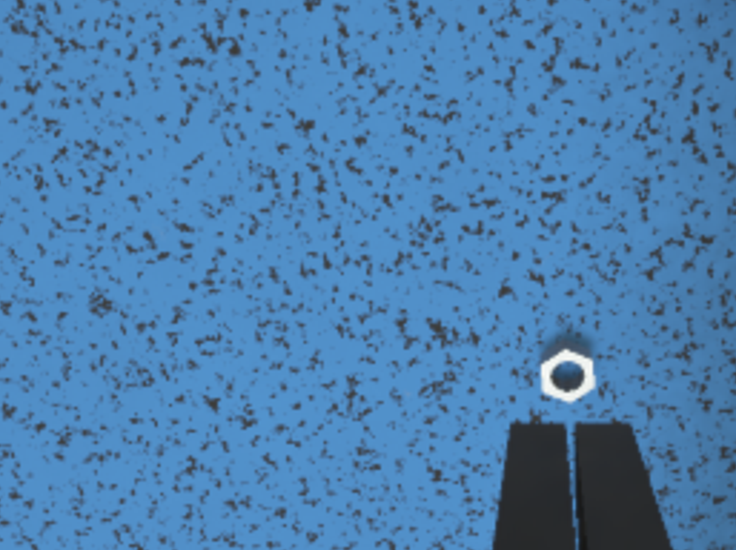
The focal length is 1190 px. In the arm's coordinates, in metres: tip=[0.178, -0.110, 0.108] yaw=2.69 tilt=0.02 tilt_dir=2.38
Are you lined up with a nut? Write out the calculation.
Nut: at (571, 385)
Where the gripper would land: (538, 173)
Offset right in the picture ~ 0.006 m
Offset up in the picture ~ -0.040 m
Picture right, in the arm's axes = (cos(yaw), sin(yaw)) = (cos(2.69), sin(2.69)) = (-0.900, 0.436)
Picture up, in the arm's axes = (-sin(yaw), cos(yaw)) = (-0.436, -0.900)
Move = offset right * picture right + offset up * picture up = 0.006 * (-0.900, 0.436) + (-0.040) * (-0.436, -0.900) = (0.012, 0.039) m
New position = tip + move = (0.178, -0.110) + (0.012, 0.039) = (0.190, -0.071) m
Length of the move = sqrt(0.012**2 + 0.039**2) = 0.041 m
Lined up (within 0.02 m)? 0.041 >= 0.02, so no
